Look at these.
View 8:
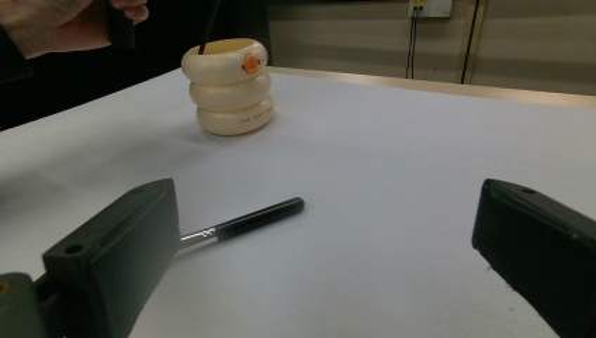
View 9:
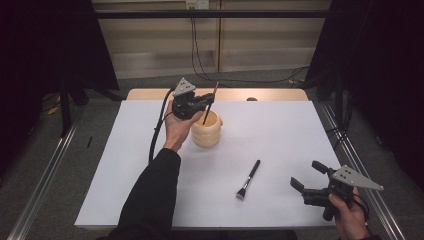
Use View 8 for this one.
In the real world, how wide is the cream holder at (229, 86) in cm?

9.8 centimetres

